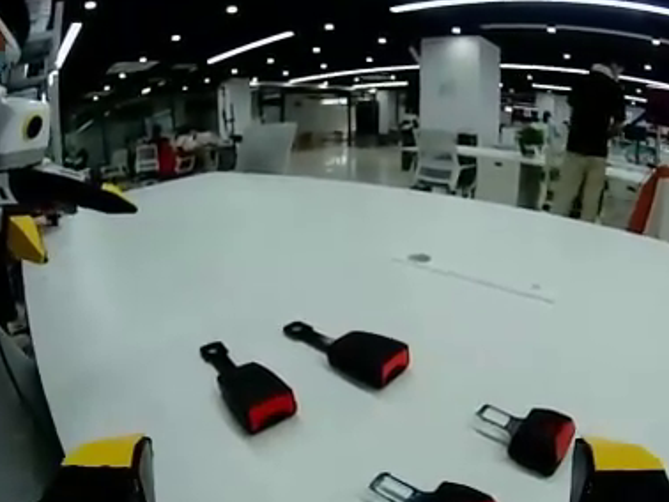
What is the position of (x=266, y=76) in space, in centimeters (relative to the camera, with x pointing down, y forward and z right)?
(-314.3, 616.9, -122.8)

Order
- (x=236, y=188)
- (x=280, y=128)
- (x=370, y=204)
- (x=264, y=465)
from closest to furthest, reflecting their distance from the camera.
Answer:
(x=264, y=465) < (x=370, y=204) < (x=236, y=188) < (x=280, y=128)

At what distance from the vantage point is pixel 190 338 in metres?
0.431

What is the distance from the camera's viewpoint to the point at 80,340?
0.416 metres

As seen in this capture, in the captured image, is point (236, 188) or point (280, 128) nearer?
point (236, 188)

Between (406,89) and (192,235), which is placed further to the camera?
(406,89)

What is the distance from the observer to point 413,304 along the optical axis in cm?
51.0

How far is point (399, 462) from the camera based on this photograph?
254 millimetres

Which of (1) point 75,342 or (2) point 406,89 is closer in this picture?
(1) point 75,342

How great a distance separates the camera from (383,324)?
462mm

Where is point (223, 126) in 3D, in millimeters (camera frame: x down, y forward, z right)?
(-2203, 6137, -1930)

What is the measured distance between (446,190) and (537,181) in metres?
0.766

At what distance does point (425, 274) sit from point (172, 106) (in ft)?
21.767

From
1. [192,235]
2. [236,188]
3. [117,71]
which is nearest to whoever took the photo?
[192,235]

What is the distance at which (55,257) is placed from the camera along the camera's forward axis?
2.520ft

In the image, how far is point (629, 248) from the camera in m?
0.768

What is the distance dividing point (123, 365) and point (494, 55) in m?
5.801

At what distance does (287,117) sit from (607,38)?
529.4 centimetres

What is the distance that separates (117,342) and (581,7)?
514.4cm

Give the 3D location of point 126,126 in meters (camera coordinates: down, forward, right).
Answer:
(-2.214, 5.533, -3.579)

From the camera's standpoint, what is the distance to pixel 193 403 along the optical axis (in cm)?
31.9

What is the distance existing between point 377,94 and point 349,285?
5.953m

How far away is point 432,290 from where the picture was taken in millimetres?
553
